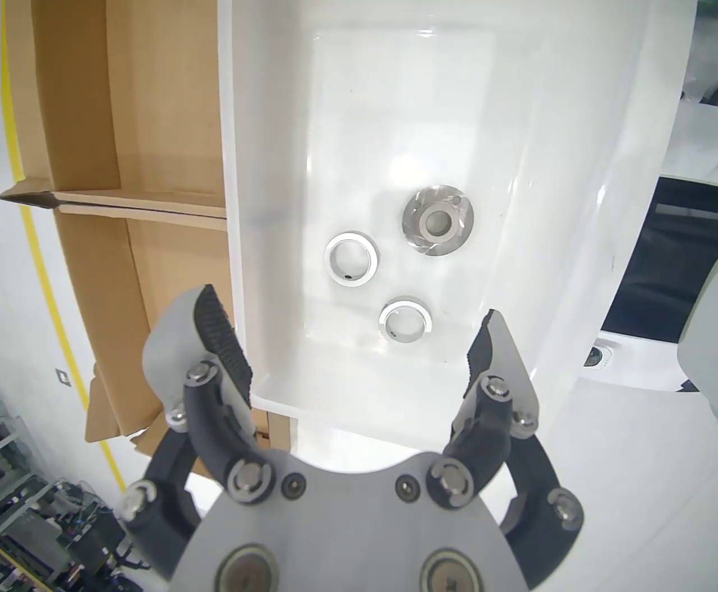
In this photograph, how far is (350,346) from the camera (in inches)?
11.17

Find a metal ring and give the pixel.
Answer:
[404, 320]

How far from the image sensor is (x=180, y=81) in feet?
0.750

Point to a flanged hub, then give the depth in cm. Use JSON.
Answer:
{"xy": [437, 221], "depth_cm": 20.4}

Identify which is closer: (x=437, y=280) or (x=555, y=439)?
(x=437, y=280)

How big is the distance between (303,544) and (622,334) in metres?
0.717

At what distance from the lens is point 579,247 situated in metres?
0.205

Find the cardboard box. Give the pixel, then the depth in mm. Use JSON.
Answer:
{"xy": [84, 112], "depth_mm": 235}

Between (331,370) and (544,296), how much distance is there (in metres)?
0.202

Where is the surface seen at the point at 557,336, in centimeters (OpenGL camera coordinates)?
(18.5, -3.2, -23.2)

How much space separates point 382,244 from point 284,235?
0.087 meters

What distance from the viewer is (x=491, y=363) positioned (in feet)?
0.296

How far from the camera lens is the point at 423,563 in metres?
0.048

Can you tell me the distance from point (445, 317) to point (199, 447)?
0.225 metres

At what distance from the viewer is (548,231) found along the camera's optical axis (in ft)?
0.678

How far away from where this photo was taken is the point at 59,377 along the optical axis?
5.718 ft

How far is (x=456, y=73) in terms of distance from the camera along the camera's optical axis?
0.185 meters

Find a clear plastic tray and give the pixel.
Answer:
(229,168)

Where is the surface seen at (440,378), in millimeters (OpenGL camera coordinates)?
(91, -79, -268)

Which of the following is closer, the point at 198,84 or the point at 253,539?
the point at 253,539

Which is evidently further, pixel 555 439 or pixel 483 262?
pixel 555 439
